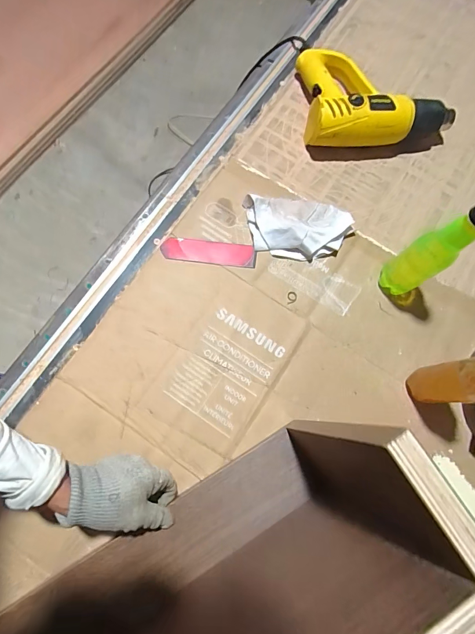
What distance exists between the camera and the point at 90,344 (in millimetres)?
509

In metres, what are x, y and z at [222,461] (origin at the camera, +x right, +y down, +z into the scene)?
(-0.023, 0.205, 0.478)

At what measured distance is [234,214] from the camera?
0.577 meters

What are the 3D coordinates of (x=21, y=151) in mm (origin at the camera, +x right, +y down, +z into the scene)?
(-899, -682, 1365)

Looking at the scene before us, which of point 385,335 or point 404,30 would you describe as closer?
point 385,335

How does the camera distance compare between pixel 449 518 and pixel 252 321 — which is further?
pixel 252 321

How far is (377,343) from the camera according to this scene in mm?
548

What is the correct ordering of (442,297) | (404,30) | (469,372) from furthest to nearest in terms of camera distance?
(404,30), (442,297), (469,372)

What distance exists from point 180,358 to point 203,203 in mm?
266

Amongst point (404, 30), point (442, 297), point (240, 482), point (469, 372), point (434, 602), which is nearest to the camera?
point (434, 602)

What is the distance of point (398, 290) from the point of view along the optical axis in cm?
55.8

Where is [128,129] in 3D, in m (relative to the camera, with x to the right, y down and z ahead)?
(-0.463, -0.791, 1.433)

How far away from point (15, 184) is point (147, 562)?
141.5 centimetres

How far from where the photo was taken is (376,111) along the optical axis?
1.864 feet

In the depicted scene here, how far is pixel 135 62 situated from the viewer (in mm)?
1518

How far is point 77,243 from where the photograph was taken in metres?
1.246

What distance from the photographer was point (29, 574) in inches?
16.29

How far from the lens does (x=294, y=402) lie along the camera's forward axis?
50.9cm

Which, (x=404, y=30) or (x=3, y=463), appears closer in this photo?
(x=3, y=463)

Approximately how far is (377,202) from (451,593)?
0.552 meters

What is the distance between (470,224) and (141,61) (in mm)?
1697

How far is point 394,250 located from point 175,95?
4.259 feet

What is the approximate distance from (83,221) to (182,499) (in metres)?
1.161
